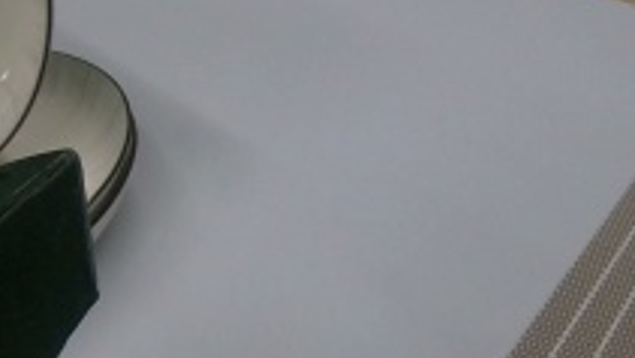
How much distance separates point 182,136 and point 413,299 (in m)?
0.154

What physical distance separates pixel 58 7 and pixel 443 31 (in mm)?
266

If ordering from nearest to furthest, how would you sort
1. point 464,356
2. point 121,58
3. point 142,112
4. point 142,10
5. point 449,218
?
point 464,356 < point 449,218 < point 142,112 < point 121,58 < point 142,10

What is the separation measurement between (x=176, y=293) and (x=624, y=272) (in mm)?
178

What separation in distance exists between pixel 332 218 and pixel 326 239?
1.3cm

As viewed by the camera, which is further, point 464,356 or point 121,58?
point 121,58

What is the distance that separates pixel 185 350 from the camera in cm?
24.1

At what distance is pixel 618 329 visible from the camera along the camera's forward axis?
23.5 cm

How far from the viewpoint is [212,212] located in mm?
297

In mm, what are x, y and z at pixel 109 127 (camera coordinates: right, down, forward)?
(-92, -23, 297)

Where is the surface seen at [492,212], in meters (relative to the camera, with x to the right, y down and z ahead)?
(0.078, 0.015, 0.286)

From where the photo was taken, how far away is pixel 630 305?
0.797ft

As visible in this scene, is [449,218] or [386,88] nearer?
[449,218]

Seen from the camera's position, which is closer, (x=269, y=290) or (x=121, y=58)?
(x=269, y=290)

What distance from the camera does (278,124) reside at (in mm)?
344

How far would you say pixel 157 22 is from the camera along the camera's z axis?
43.9 cm

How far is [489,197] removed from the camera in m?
0.294

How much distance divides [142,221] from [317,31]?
0.613ft

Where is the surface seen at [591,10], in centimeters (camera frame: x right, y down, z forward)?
(18.5, -11.4, 42.7)

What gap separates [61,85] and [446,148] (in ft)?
0.637

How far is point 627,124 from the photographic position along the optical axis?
329 mm

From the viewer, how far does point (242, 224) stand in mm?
290

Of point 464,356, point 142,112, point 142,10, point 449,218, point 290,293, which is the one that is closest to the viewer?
point 464,356
